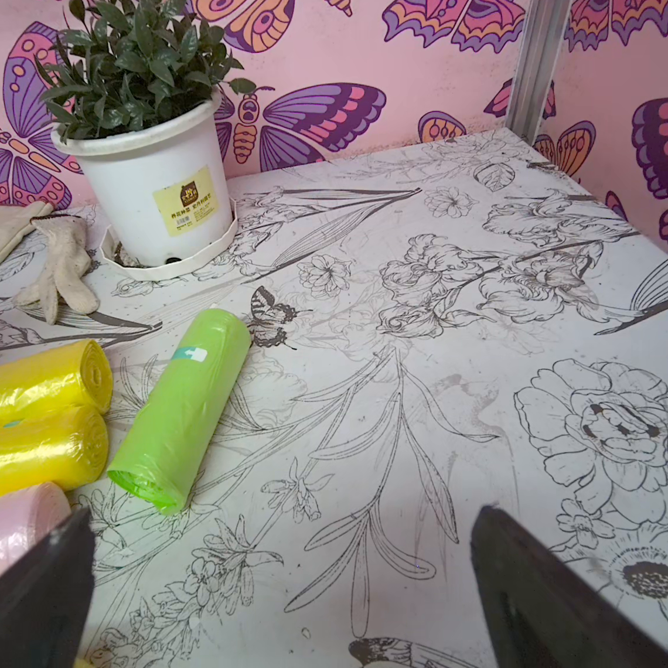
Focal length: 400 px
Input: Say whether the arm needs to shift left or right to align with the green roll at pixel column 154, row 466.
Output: left
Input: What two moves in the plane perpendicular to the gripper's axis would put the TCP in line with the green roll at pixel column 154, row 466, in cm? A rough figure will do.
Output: left: 8; down: 9
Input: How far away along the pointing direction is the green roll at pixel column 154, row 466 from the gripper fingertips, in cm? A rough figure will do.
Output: 10
